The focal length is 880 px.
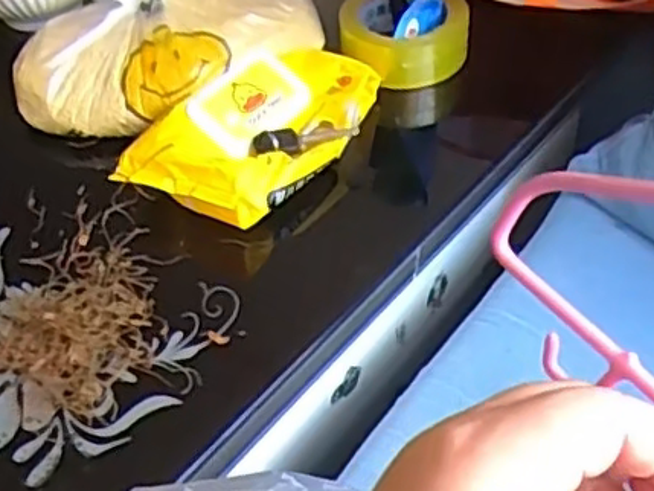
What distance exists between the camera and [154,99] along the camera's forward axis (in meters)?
0.688

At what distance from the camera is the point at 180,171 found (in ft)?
2.031

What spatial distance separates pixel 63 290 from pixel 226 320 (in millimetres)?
116

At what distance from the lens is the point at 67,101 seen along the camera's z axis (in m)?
0.711

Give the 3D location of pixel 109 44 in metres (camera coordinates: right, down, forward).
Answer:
(-0.179, -0.164, 0.717)

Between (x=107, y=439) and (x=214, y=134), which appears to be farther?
(x=214, y=134)

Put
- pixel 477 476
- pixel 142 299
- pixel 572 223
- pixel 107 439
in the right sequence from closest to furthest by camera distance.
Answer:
pixel 477 476 → pixel 107 439 → pixel 142 299 → pixel 572 223

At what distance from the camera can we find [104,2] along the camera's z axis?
0.748 metres

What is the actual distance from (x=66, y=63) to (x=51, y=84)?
0.022m

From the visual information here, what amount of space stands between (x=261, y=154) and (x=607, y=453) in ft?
1.475

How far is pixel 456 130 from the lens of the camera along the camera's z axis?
36.34 inches

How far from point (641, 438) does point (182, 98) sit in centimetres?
52.9

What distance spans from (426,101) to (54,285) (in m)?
0.365

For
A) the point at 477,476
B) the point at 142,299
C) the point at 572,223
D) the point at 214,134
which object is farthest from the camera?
the point at 572,223

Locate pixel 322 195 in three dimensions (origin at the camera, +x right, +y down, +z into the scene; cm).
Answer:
(-0.4, -3.8, 68.0)

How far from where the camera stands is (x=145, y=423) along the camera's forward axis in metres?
0.528

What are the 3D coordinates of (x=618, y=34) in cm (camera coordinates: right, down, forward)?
(26.9, -19.6, 83.3)

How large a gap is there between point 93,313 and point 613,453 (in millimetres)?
427

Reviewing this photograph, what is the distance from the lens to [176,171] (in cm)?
62.0

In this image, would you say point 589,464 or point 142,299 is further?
point 142,299

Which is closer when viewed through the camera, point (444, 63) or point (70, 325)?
point (70, 325)

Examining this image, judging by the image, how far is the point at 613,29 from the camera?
832 mm

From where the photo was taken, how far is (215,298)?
23.51 inches
